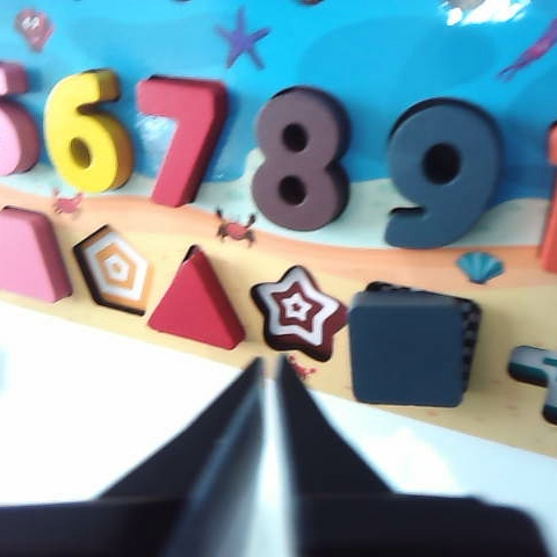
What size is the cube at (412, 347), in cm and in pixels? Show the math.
Physical size ≈ 3.7 cm
Opposite edges: (349, 339), (472, 356)
Size in the image = √((472 - 349)² + (356 - 339)²) = 124 px
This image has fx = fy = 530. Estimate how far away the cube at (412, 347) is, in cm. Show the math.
Distance = focal length × physical size / size in the image = 530 × 3.7 / 124 = 15.8 cm
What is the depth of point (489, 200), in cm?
13.5
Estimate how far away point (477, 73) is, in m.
0.127
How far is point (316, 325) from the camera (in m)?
0.175
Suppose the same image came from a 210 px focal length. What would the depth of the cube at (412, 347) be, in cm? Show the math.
Distance = focal length × physical size / size in the image = 210 × 3.7 / 124 = 6.3 cm
